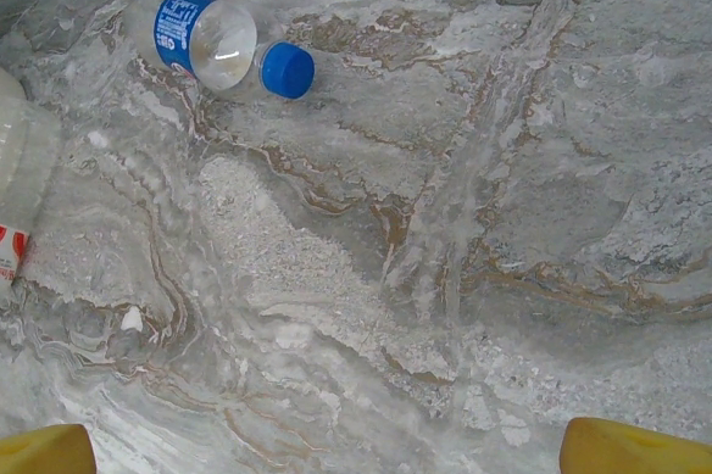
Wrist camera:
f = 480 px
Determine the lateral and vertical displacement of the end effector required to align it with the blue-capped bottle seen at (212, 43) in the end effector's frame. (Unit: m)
left 0.070 meters and up 0.071 meters
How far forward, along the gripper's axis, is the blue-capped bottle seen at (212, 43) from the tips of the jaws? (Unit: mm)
about 263 millimeters
